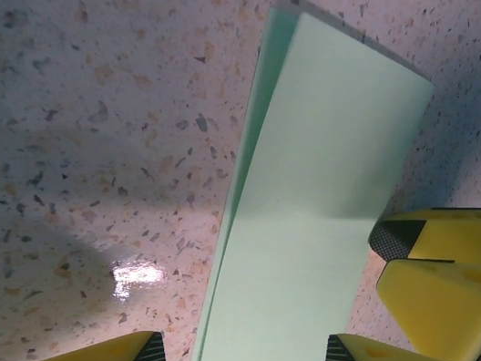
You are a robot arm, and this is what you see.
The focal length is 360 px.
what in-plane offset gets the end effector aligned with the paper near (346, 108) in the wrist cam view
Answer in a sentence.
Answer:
Move the gripper 3.6 centimetres right and 5.0 centimetres up.
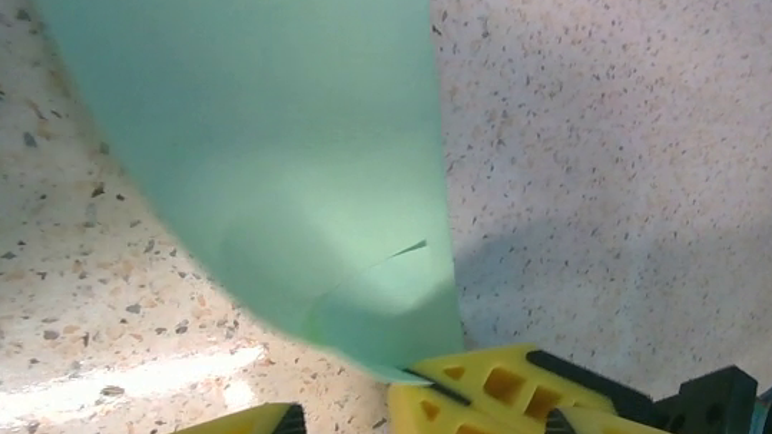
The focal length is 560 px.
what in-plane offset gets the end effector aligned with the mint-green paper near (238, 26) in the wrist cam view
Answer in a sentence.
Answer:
Move the gripper 4.4 centimetres left and 5.6 centimetres up.
